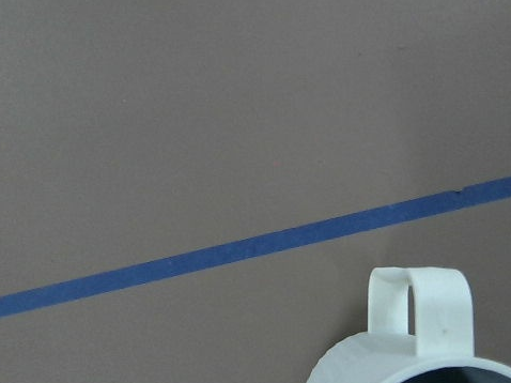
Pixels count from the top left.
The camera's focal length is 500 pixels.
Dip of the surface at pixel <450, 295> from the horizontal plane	17°
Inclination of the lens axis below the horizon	81°
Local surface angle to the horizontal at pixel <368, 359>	88°
